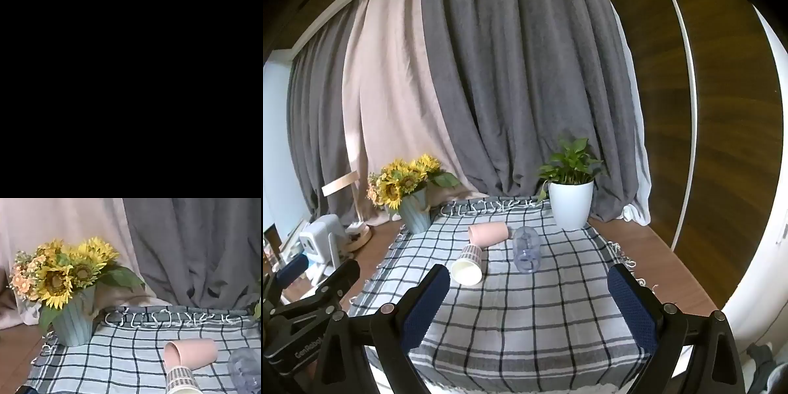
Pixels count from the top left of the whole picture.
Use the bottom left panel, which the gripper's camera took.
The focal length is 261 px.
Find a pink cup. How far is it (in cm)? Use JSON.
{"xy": [190, 352], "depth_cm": 54.0}
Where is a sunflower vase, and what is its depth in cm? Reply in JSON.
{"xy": [74, 319], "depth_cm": 63.8}
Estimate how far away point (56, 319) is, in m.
0.64
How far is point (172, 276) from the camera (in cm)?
74.4
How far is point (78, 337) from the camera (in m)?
0.67
